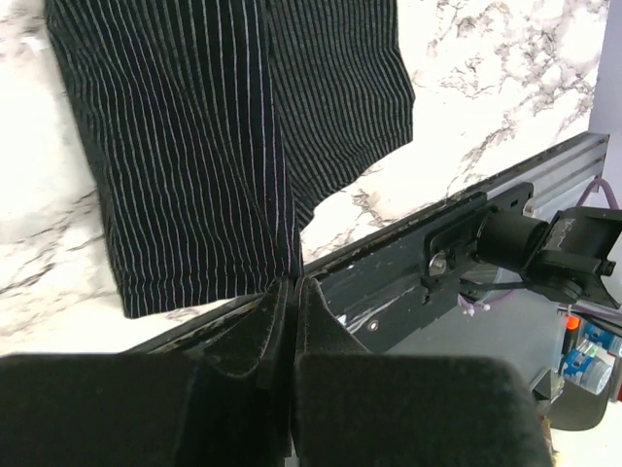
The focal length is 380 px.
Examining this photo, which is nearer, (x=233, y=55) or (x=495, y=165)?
(x=233, y=55)

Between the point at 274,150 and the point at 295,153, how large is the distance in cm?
7.1

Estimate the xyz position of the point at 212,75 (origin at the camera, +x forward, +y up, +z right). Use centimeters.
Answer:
(18.5, 7.9, -5.0)

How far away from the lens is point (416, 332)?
43.2 centimetres

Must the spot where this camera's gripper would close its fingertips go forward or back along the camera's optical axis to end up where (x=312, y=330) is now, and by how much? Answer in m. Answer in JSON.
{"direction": "back", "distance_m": 0.059}

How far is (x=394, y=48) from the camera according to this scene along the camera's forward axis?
0.29 meters

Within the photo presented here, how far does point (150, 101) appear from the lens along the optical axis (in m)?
0.20

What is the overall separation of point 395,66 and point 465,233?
20.8 cm

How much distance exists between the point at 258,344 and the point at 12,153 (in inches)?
7.06

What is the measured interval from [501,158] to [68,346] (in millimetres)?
447

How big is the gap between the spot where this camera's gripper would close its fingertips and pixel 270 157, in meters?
0.08

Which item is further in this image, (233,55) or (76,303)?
(76,303)

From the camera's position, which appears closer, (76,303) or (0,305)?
(0,305)

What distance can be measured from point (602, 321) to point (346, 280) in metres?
0.54

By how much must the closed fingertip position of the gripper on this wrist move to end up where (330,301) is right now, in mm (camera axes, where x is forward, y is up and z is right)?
(193, -37, 22)

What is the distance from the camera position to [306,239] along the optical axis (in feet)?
1.00

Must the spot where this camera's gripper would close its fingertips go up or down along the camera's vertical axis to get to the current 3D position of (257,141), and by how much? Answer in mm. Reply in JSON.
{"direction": "up", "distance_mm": 69}

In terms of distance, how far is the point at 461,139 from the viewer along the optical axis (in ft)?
1.25

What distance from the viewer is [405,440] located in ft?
0.10

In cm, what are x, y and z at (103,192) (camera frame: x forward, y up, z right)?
(20.7, 2.5, -11.5)

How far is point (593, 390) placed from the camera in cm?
76.1

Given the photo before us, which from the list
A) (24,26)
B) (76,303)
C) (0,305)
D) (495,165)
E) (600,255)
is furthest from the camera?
(495,165)

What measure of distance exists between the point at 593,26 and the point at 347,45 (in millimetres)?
400

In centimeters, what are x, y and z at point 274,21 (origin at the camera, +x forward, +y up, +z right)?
(23.2, 13.3, -2.4)

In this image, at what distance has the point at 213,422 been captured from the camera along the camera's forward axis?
4.0cm

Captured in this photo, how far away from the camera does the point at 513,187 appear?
0.47 meters

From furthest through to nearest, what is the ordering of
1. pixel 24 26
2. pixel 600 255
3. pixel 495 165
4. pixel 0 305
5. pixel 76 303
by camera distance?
pixel 495 165 > pixel 600 255 > pixel 76 303 > pixel 0 305 > pixel 24 26
